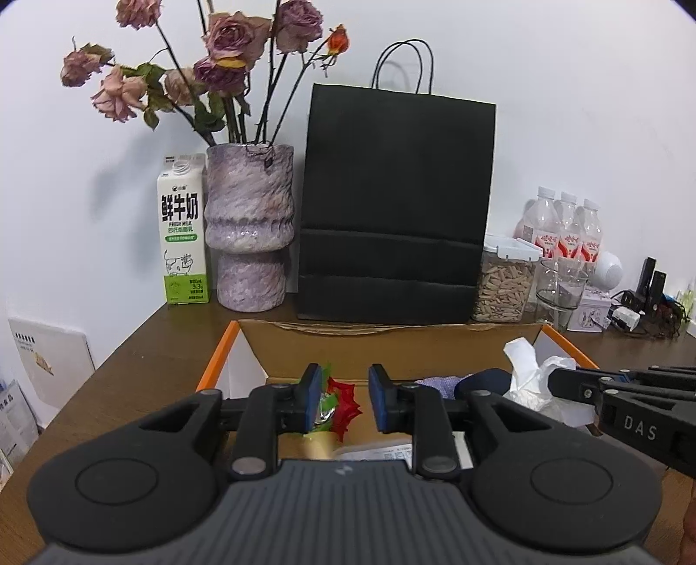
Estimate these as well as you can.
[request] Which is nearer in depth, the spot at (138, 313) or the spot at (563, 276)?
(1) the spot at (563, 276)
(2) the spot at (138, 313)
[reply] (1) the spot at (563, 276)
[request] I'd like the distance from the camera to the spot at (112, 105).
(1) 3.2 centimetres
(2) 25.4 centimetres
(3) 6.3 centimetres
(4) 12.7 centimetres
[reply] (2) 25.4 centimetres
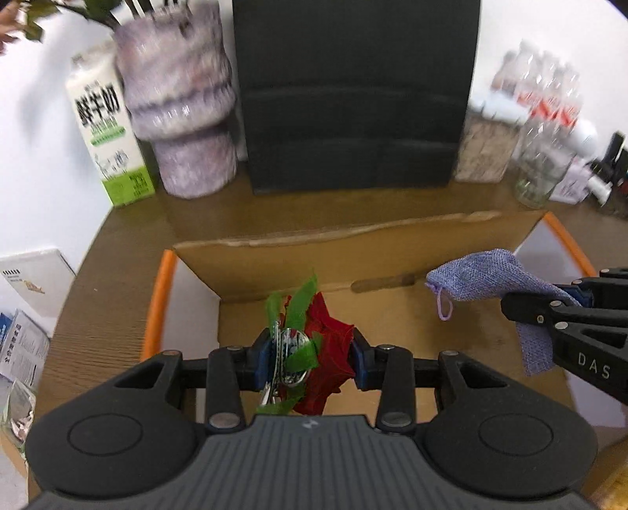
[request] Which is nearer in depth, the spot at (516, 81) or the spot at (451, 33)?
(1) the spot at (516, 81)
(2) the spot at (451, 33)
[reply] (2) the spot at (451, 33)
[request] I'd like the distance from the camera to the spot at (205, 199).
(1) 35.3 centimetres
(2) 21.5 centimetres
[reply] (1) 35.3 centimetres
